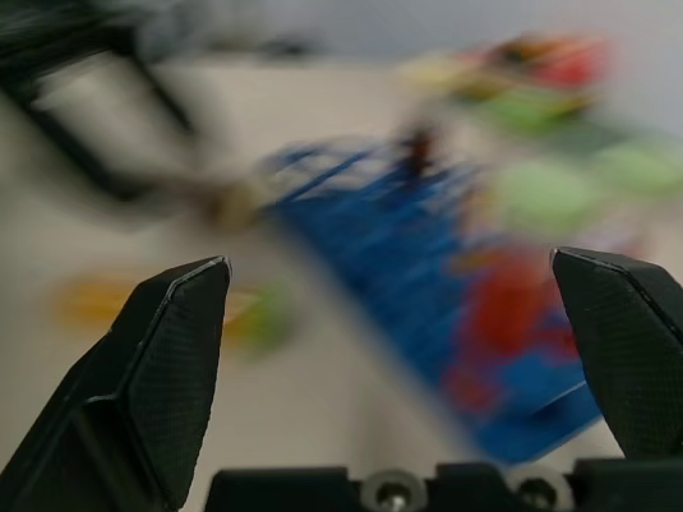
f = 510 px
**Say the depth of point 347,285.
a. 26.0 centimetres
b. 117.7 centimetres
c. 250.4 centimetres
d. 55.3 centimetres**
a

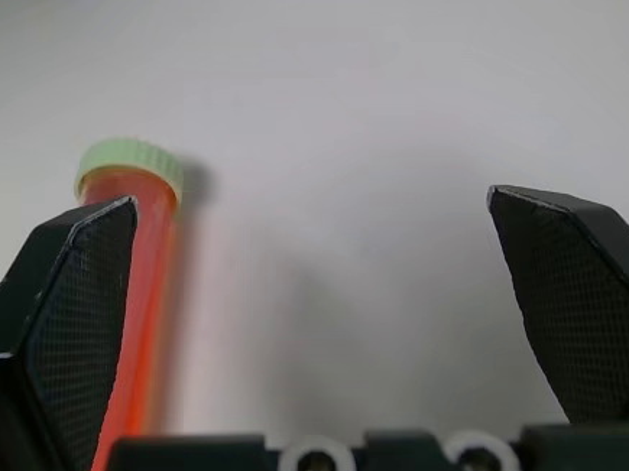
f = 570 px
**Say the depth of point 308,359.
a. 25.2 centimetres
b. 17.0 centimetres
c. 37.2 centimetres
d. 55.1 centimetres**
b

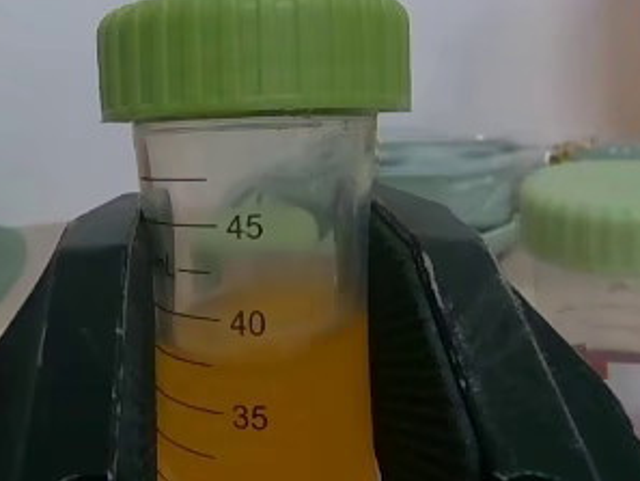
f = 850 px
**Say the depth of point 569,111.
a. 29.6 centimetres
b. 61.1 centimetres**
b

